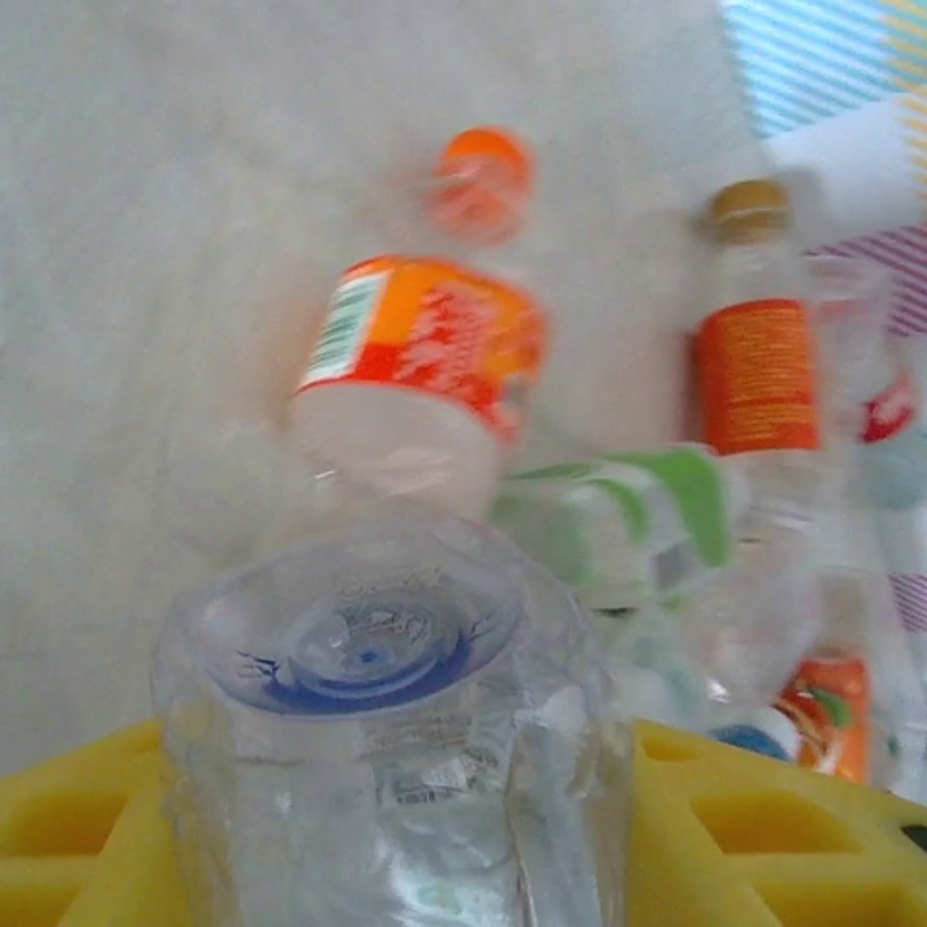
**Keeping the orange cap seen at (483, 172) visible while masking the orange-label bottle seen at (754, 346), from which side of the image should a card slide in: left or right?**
right

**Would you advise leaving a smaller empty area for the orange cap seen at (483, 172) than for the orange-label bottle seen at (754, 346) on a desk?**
yes

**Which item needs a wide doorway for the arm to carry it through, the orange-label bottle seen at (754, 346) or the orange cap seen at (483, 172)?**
the orange-label bottle

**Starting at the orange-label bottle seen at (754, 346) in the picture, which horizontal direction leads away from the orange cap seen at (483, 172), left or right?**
right

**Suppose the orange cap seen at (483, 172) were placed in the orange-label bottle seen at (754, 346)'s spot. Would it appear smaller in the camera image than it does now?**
yes

